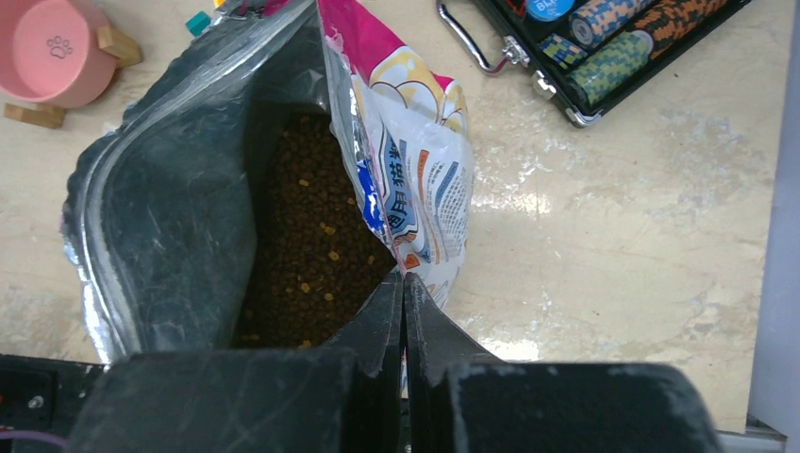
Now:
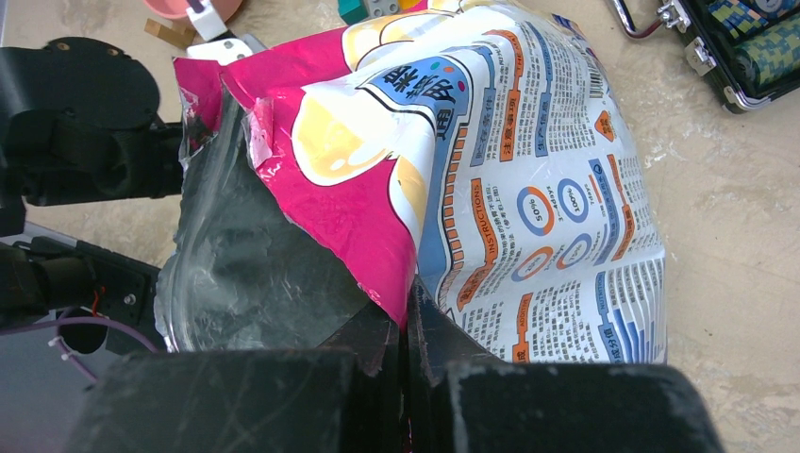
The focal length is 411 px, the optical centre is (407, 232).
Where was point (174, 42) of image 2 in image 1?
[41, 123]
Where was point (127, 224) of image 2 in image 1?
[19, 321]
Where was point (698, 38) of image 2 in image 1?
[538, 71]
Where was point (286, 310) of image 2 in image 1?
hidden
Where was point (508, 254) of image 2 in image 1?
hidden
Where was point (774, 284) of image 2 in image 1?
[636, 262]
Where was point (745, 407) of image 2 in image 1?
hidden
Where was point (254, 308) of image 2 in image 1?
hidden
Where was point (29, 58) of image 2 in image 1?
moved
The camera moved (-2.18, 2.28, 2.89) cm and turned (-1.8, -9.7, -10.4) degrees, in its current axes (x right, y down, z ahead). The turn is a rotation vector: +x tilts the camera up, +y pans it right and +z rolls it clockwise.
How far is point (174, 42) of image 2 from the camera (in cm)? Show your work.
Match in image 1: (41, 123)
Lens distortion: small
Without the rotation = (41, 123) rotated by (1.8, 9.7, 10.4) degrees = (170, 71)
Shift in y = 71 - 42 = 29 px
Pixels from centre = 71 - 232 = -161 px
Depth = (focal length × move down - pixels from centre × move ahead) / shift = (411 × 2.28 - (-161) × 2.89) / 29 = (937.08 - (-465.29)) / 29 = 1402.37 / 29 = 48.4 cm
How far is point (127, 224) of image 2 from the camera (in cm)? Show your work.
Match in image 1: (19, 321)
Lens distortion: small
Without the rotation = (19, 321) rotated by (1.8, 9.7, 10.4) degrees = (127, 241)
Shift in y = 241 - 224 = 17 px
Pixels from centre = 241 - 232 = 9 px
Depth = (focal length × move down - pixels from centre × move ahead) / shift = (411 × 2.28 - 9 × 2.89) / 17 = (937.08 - 26.01) / 17 = 911.07 / 17 = 53.6 cm
